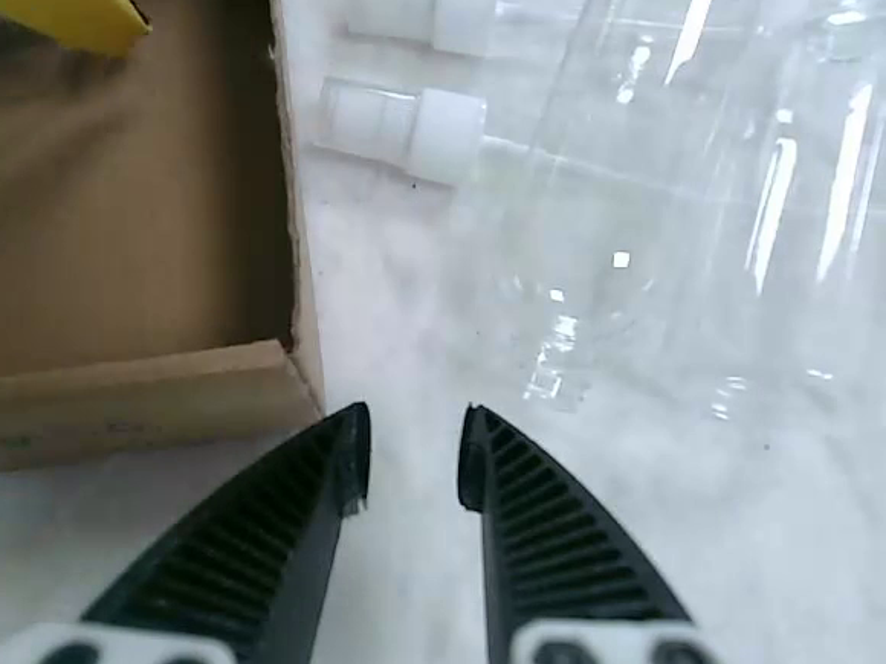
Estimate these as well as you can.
Tell me the distance from the camera to the white cap @ 449,127.
17 cm.
From where this photo was taken, how far away is the cardboard box?
Estimated at 18 cm.
